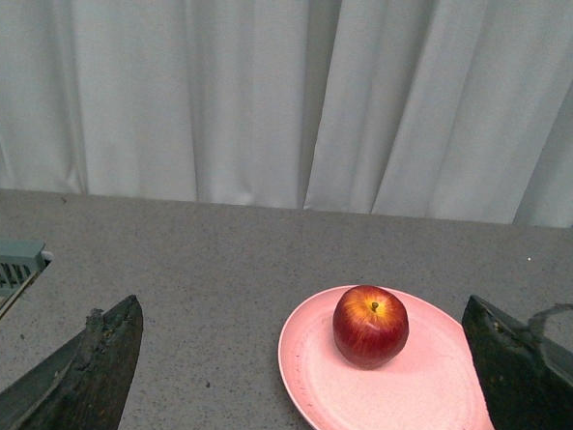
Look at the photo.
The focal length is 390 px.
Which side of the image centre has room free of the plate located at 413,410, left or right?
left
Bucketing x into two bins where bin 0 is the right half, which does the part of the plate located at 413,410 fall in, column 0 or column 1?
column 0
Someone who gets it right says the apple is on which side of the gripper in the camera view, right or left?
right
